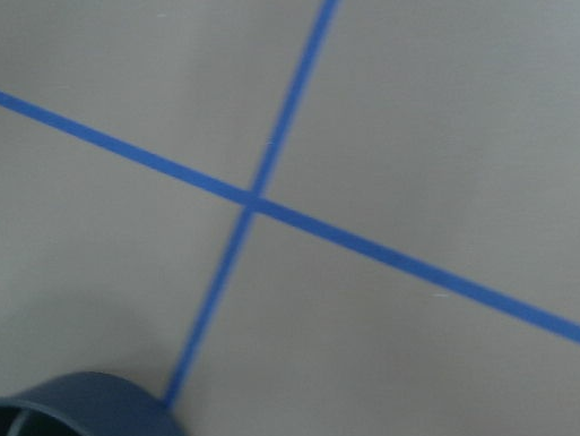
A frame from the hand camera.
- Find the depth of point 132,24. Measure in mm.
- About 361 mm.
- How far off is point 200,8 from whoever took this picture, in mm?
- About 351 mm.
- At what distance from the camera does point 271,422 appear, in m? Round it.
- About 0.34 m.
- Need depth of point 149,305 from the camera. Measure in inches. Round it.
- About 14 in.
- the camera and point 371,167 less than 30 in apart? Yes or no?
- Yes.
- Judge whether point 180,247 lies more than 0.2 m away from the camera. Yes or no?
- Yes.
